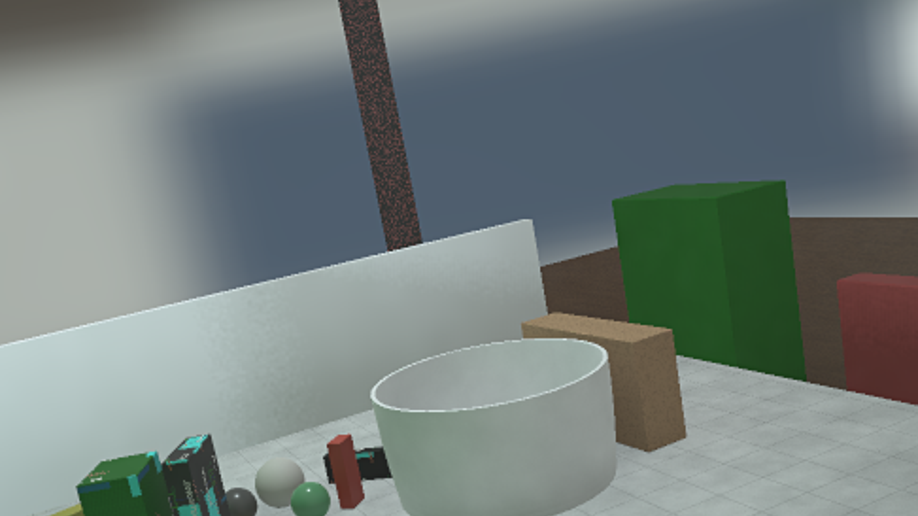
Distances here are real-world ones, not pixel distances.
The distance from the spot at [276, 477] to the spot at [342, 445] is 0.090 meters.
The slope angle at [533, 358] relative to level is 89 degrees.
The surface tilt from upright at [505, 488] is 5 degrees.
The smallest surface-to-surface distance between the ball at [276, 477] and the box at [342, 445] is 0.051 meters.
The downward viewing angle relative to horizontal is 8 degrees.
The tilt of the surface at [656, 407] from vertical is 0 degrees.
